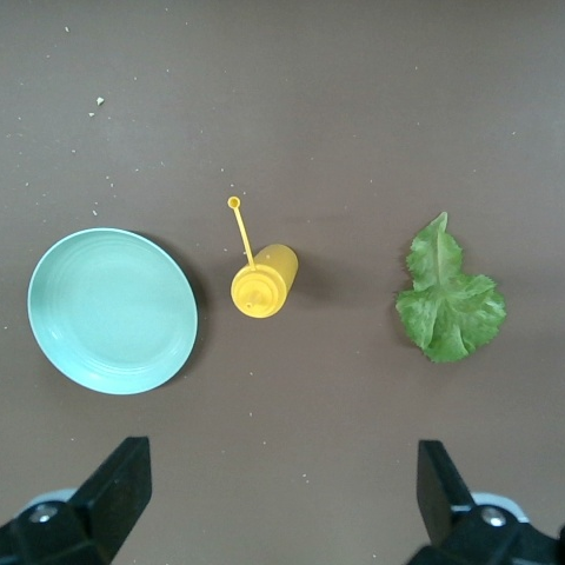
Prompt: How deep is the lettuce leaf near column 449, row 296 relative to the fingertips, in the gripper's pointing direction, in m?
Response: 0.355 meters.

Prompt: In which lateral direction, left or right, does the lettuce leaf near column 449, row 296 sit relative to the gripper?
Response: Right.

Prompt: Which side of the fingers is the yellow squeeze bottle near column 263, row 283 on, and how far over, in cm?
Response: Left by 3.3 centimeters.

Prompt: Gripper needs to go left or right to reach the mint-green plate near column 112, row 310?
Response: Left.

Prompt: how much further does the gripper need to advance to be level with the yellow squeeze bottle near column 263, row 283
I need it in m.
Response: 0.218 meters.

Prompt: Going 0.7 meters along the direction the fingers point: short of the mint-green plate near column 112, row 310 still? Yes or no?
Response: No.

